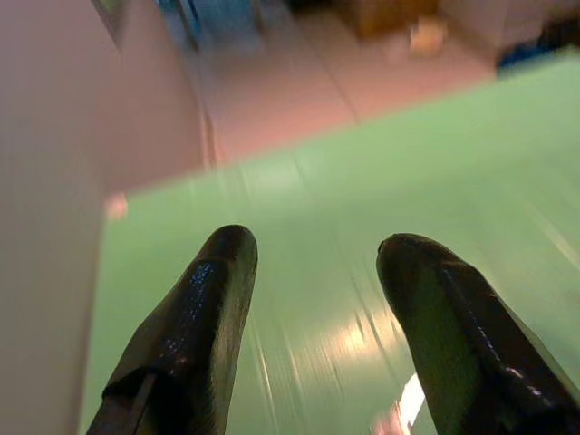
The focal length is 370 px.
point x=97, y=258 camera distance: 0.386 m
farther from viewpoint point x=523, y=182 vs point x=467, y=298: point x=523, y=182
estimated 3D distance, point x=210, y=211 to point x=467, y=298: 0.371 m
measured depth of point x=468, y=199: 0.349 m
